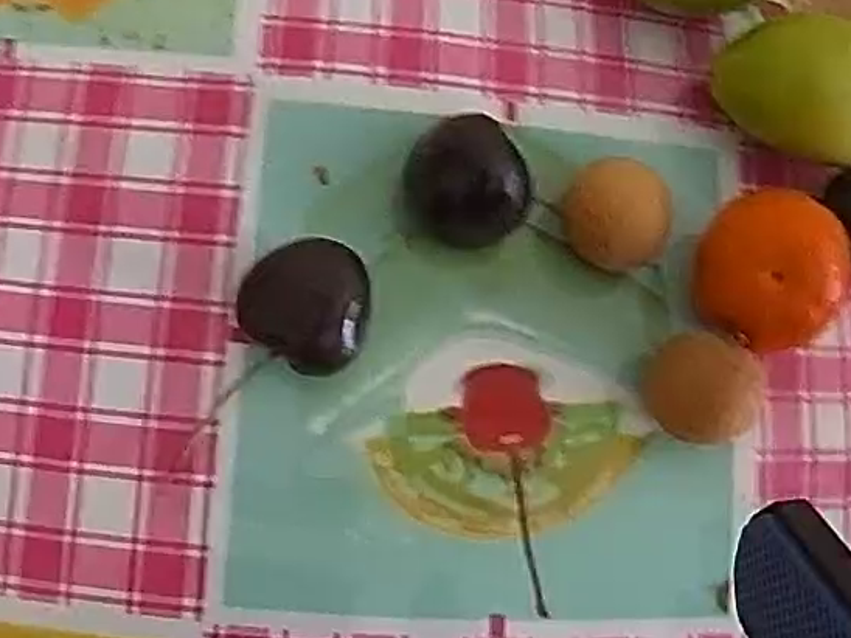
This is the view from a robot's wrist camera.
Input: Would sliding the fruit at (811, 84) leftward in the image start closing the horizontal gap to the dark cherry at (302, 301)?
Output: Yes
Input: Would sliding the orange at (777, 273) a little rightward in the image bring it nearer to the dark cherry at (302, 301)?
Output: No
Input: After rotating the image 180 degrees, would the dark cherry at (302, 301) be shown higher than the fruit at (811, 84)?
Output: Yes
